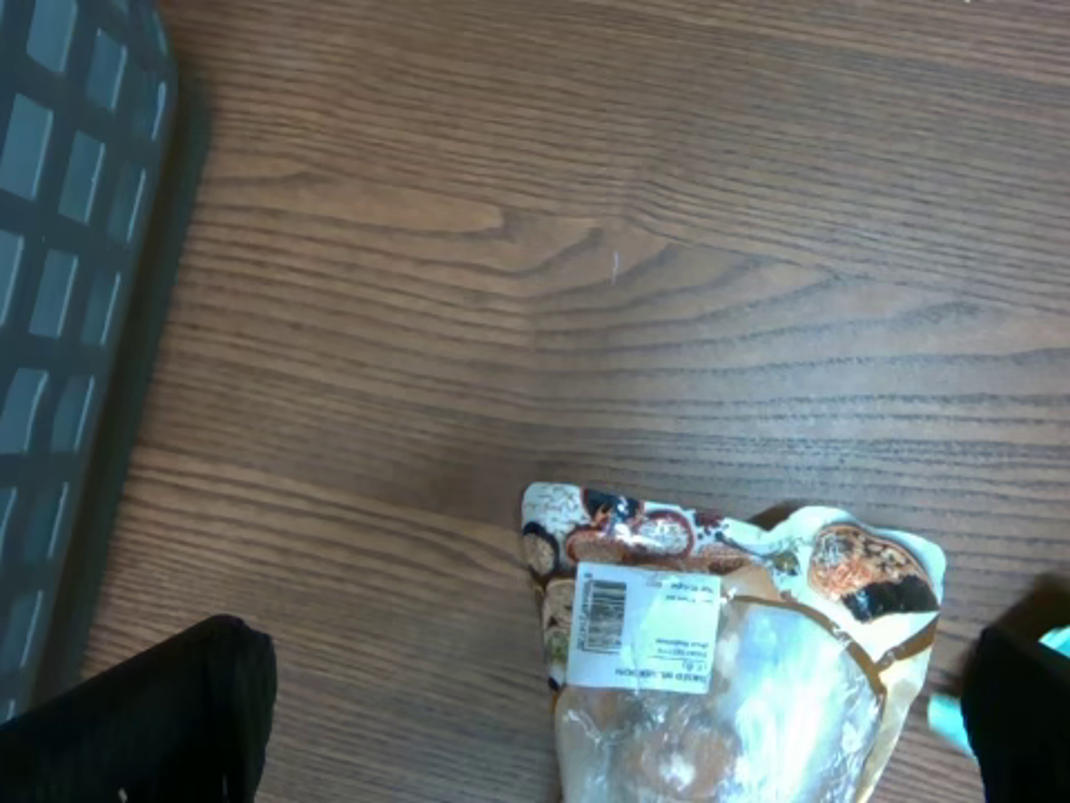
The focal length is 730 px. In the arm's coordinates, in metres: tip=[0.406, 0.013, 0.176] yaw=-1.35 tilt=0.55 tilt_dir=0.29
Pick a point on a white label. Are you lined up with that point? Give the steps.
White label: pixel (643, 612)
Where the gripper would land: (624, 542)
Error right in the image ≈ 0.006 m
Error up in the image ≈ -0.022 m
Image right, in the arm's axes = (cos(yaw), sin(yaw)) = (cos(-1.35), sin(-1.35)) = (0.219, -0.976)
Image up, in the arm's axes = (-sin(yaw), cos(yaw)) = (0.976, 0.219)
Move = error right * image right + error up * image up = 0.006 * (0.219, -0.976) + (-0.022) * (0.976, 0.219) = (-0.020, -0.011) m
Goal = tip + move = (0.406, 0.013) + (-0.020, -0.011) = (0.386, 0.002) m
Distance to move = sqrt((-0.020)^2 + (-0.011)^2) = 0.023 m
Lined up (within 0.02 m)? 0.023 >= 0.02, so no
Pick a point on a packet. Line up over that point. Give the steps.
Packet: pixel (736, 634)
Where the gripper would land: (624, 542)
Error right in the image ≈ 0.039 m
Error up in the image ≈ -0.030 m
Image right, in the arm's axes = (cos(yaw), sin(yaw)) = (cos(-1.35), sin(-1.35)) = (0.219, -0.976)
Image up, in the arm's axes = (-sin(yaw), cos(yaw)) = (0.976, 0.219)
Move = error right * image right + error up * image up = 0.039 * (0.219, -0.976) + (-0.030) * (0.976, 0.219) = (-0.021, -0.045) m
Goal = tip + move = (0.406, 0.013) + (-0.021, -0.045) = (0.385, -0.032) m
Distance to move = sqrt((-0.021)^2 + (-0.045)^2) = 0.050 m
Lined up before moving (within 0.02 m)? 0.050 >= 0.02, so no
